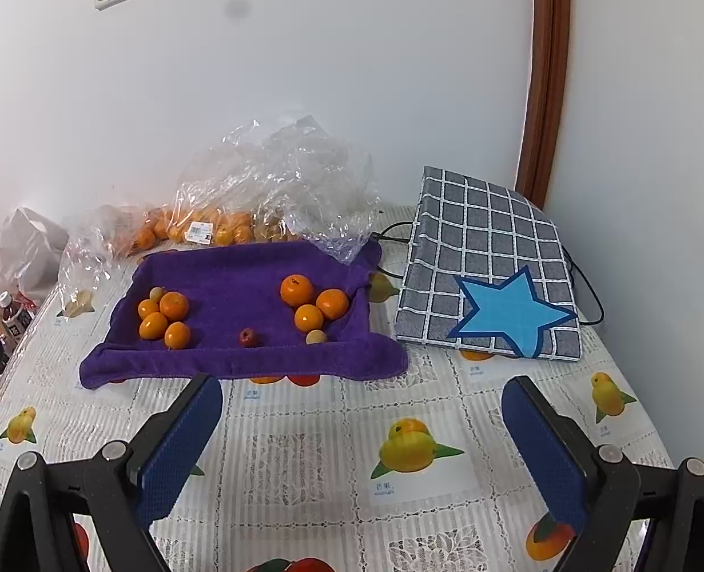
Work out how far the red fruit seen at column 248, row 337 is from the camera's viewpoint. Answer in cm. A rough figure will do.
Roughly 39 cm
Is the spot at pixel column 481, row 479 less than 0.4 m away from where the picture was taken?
Yep
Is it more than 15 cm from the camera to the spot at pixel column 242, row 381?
Yep
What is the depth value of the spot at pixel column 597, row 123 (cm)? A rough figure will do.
Roughly 44 cm
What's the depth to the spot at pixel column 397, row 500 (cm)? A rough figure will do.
Roughly 26 cm
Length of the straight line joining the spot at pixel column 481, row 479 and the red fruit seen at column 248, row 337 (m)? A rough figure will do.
Roughly 0.29 m
